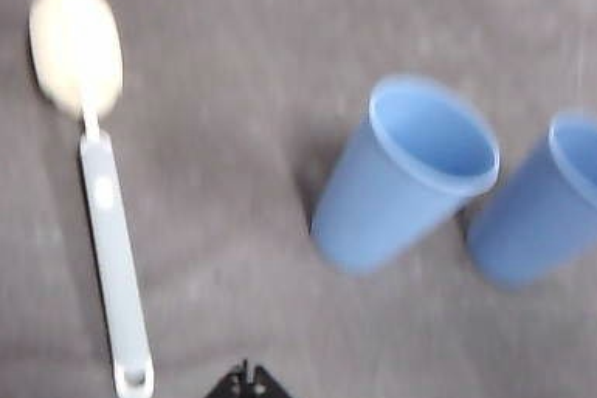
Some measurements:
Would you disagree or agree that, from the camera's view, the blue tumbler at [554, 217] is not on the gripper's left? -> Agree.
Suppose the blue tumbler was the goal and the gripper had been traveling to the right as the camera sees it. Has it overshot or stopped short? -> Stopped short.
